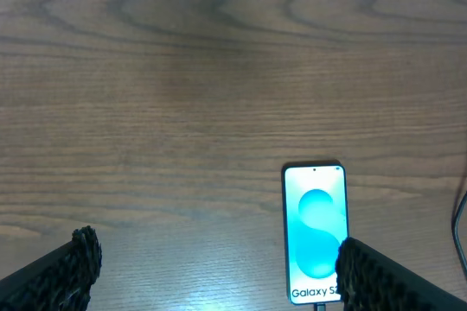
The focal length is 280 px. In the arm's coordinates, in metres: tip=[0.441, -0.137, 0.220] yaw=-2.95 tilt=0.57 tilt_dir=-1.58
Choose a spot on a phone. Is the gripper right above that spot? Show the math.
Phone: at (314, 180)
Spot straight below the gripper: (192, 205)
Error right in the image ≈ 0.139 m
Error up in the image ≈ 0.029 m
Image right, in the arm's axes = (cos(yaw), sin(yaw)) = (cos(-2.95), sin(-2.95)) = (-0.982, -0.190)
Image up, in the arm's axes = (-sin(yaw), cos(yaw)) = (0.190, -0.982)
Move = error right · image right + error up · image up = 0.139 · (-0.982, -0.190) + 0.029 · (0.190, -0.982) = (-0.131, -0.055) m
Goal = tip + move = (0.441, -0.137) + (-0.131, -0.055) = (0.310, -0.192) m
Length of the move = √((-0.131)² + (-0.055)²) = 0.142 m
Lined up (within 0.02 m)? 0.142 ≥ 0.02, so no
